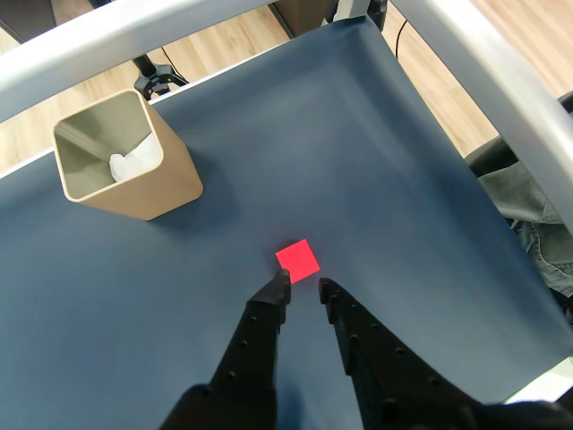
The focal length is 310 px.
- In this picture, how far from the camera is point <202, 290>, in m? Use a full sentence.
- The distance between the lens and point <202, 290> is 0.224 m.
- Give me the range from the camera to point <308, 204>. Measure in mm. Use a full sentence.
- From the viewpoint of this photo, point <308, 204> is 237 mm away.
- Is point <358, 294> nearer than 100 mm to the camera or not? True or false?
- false
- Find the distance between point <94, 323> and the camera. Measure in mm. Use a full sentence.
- From the lens, point <94, 323> is about 221 mm away.
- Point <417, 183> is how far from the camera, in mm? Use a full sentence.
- From the lens, point <417, 183> is about 237 mm away.
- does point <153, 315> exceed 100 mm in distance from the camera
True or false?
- true
